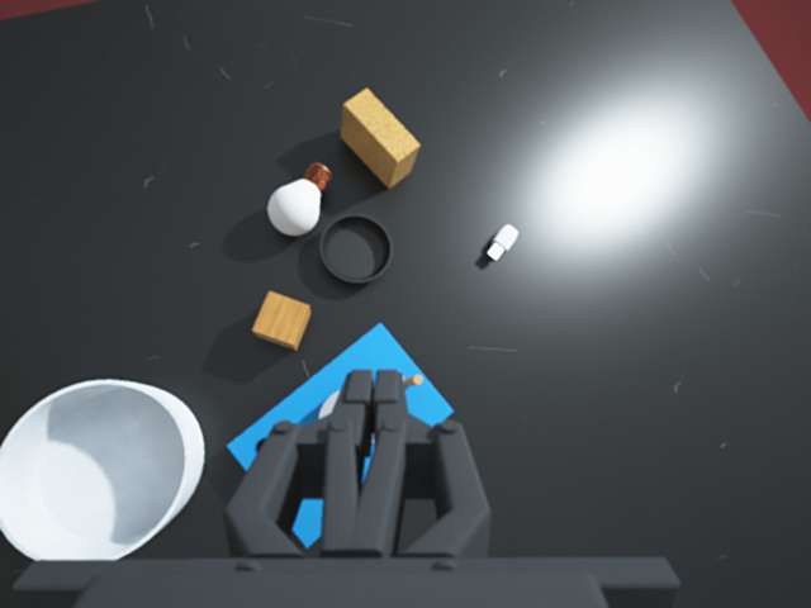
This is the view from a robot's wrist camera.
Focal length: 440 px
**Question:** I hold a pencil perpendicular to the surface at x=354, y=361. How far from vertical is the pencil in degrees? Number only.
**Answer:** 0

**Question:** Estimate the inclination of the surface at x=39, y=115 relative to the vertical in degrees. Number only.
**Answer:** 90

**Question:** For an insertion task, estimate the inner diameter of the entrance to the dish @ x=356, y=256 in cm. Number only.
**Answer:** 4.9

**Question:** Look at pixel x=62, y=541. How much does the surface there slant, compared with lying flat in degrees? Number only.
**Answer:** 88

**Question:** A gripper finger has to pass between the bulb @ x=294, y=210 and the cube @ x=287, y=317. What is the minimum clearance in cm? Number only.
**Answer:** 4.5

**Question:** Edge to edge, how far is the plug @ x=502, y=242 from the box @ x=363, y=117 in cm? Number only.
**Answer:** 8.5

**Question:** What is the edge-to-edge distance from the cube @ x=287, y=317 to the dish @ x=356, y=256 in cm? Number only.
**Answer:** 3.0

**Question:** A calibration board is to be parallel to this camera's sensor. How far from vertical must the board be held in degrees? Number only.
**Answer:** 73

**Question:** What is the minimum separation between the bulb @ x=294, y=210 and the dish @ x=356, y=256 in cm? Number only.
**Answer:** 0.8

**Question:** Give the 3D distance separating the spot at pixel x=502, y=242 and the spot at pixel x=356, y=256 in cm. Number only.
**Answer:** 11.3

